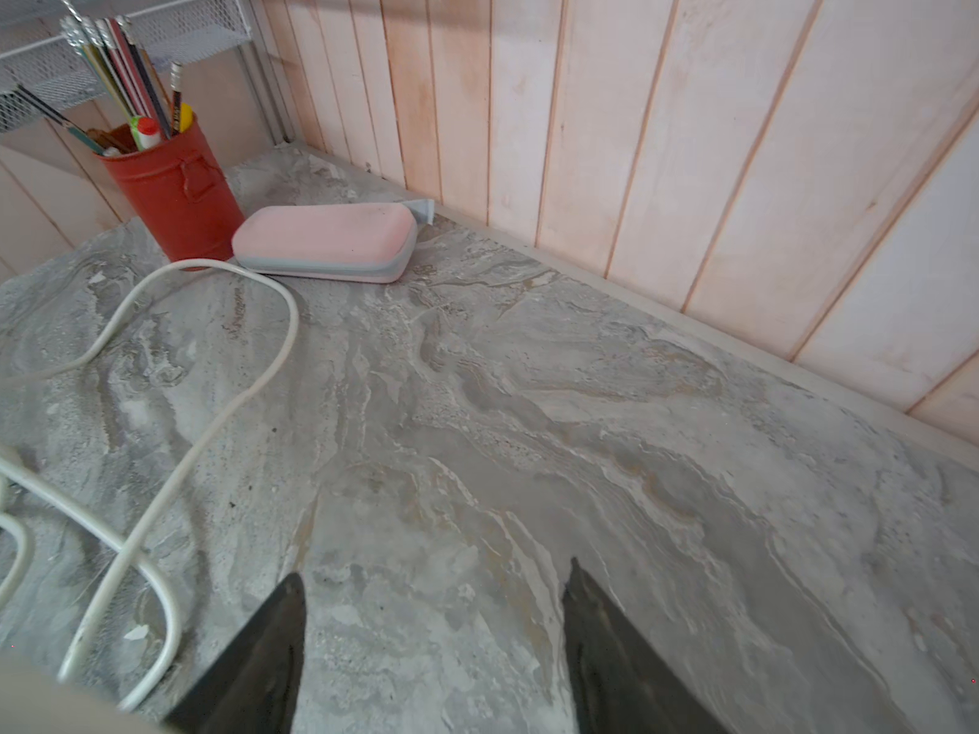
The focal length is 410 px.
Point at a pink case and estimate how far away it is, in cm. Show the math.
Pixel: (329, 240)
Edges: (232, 243), (415, 243)
Size in the image = 415 − 232 = 183 px
Real size ≈ 17.5 cm
Depth = focal length × real size / size in the image = 410 × 17.5 / 183 = 39.2 cm
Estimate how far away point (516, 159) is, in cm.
38.1
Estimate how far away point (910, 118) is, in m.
0.200
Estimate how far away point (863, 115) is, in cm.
21.0
